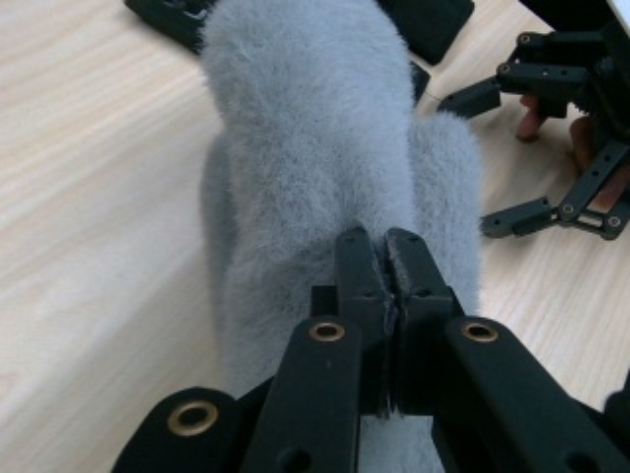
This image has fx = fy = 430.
pixel column 223, row 257 to pixel column 475, row 353 depth separation (cm): 14.6
the top grey mitten at column 315, row 148 to pixel column 223, row 257 dist (cm): 10.3
more distant: the top grey mitten at column 315, row 148 or pixel column 414, row 332: top grey mitten at column 315, row 148
